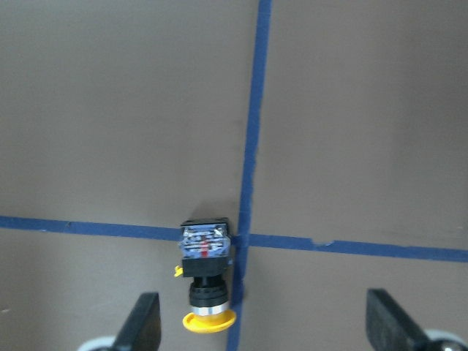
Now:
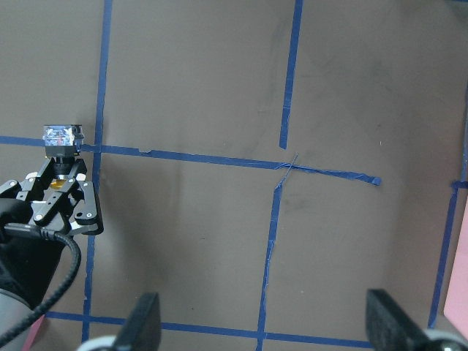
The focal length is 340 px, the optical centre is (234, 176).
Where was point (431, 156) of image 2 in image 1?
out of view
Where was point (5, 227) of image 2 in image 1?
moved
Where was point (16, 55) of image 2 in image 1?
[108, 90]
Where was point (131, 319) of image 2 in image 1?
on the gripper
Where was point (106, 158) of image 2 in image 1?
[259, 255]
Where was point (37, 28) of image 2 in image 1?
[144, 43]
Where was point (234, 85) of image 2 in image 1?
out of view
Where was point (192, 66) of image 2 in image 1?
[407, 99]
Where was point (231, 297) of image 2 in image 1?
out of view
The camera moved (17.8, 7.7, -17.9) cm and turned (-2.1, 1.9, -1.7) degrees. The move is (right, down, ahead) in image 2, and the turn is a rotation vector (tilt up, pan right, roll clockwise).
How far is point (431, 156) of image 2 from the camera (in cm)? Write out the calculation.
Match in image 1: out of view, so can't triangulate
Depth ≈ 44.9 cm
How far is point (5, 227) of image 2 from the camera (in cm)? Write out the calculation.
Match in image 1: it moved, so can't triangulate
Depth ≈ 28.6 cm
